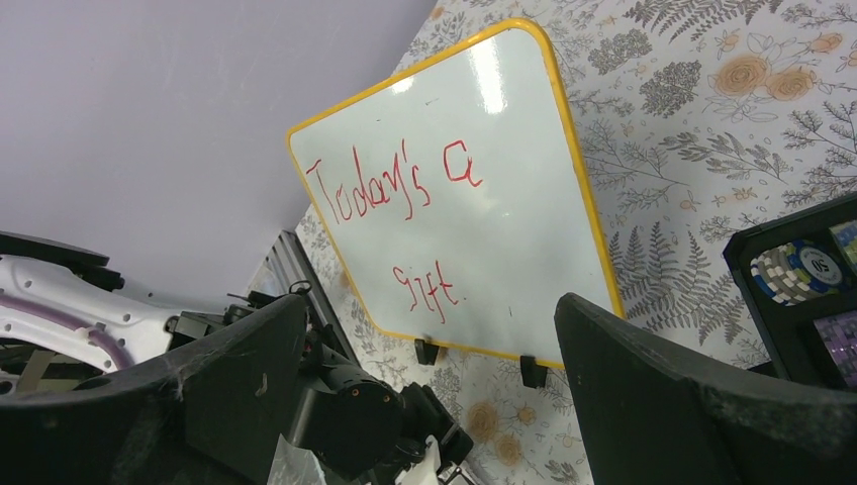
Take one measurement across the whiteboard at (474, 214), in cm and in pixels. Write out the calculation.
Physical size ≈ 28.0 cm
Edges: (406, 71), (547, 365)
Size in pixels = √((547 - 406)² + (365 - 71)²) = 326 px
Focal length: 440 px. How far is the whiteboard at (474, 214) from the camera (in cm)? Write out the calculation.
Distance = focal length · physical size / size in pixels = 440 · 28.0 / 326 = 37.8 cm
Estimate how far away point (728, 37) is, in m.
0.408
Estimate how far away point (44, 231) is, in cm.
75.0
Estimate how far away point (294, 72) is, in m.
0.816
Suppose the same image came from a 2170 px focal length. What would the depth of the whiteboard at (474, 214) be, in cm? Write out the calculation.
Distance = focal length · physical size / size in pixels = 2170 · 28.0 / 326 = 186.4 cm
